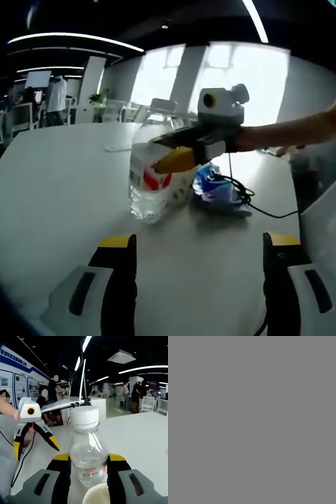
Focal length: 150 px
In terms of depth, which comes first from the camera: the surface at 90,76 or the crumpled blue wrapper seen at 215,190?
The crumpled blue wrapper seen at 215,190.
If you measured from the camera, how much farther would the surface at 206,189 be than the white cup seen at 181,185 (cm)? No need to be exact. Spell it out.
Five centimetres.
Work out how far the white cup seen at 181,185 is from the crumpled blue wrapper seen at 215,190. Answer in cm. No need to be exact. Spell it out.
Seven centimetres.
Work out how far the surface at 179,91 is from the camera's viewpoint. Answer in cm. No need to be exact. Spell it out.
Two hundred ninety-one centimetres.
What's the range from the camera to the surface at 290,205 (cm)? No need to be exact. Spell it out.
Thirty-two centimetres.
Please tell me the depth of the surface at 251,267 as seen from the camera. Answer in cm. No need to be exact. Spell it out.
Fifteen centimetres.
